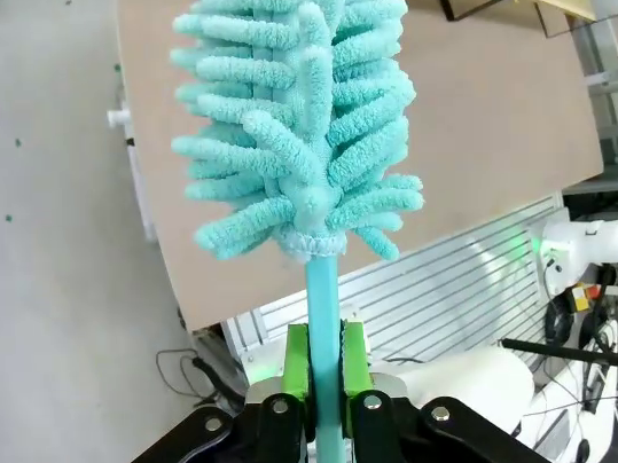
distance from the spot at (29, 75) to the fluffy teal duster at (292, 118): 1421mm
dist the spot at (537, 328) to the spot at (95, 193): 1390mm
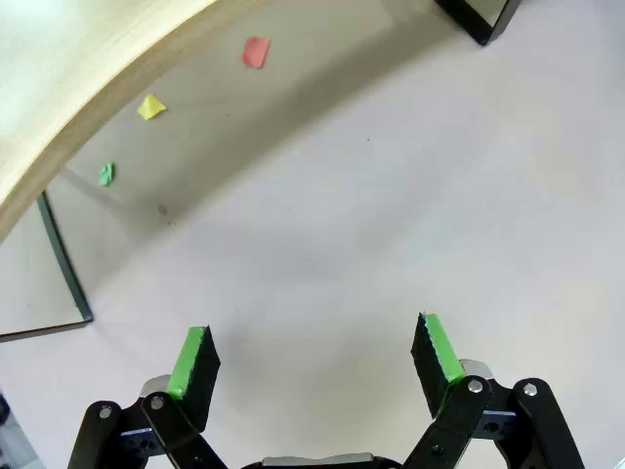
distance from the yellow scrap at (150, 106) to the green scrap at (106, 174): 67mm
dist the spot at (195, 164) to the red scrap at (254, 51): 101mm
